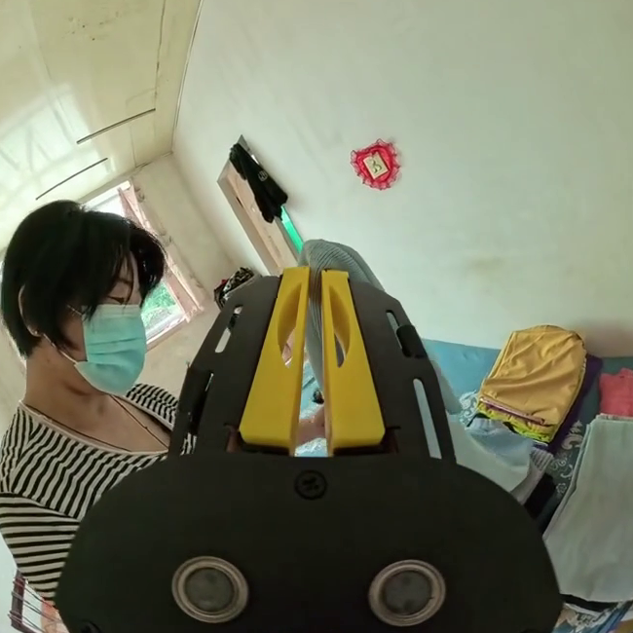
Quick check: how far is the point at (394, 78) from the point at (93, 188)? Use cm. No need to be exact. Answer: 476 cm or so.
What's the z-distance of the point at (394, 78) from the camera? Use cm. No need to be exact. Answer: 93 cm or so.
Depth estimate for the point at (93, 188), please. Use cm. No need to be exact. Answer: It's 320 cm away.
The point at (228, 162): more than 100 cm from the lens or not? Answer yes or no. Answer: Yes
